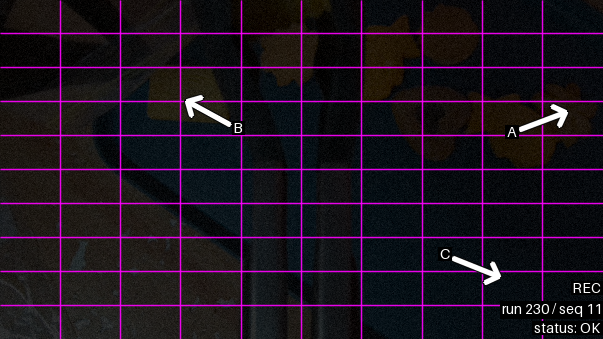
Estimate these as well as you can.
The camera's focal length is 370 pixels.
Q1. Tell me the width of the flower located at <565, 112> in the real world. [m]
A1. 0.029

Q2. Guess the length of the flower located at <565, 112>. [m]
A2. 0.043

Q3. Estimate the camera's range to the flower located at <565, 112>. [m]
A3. 0.255

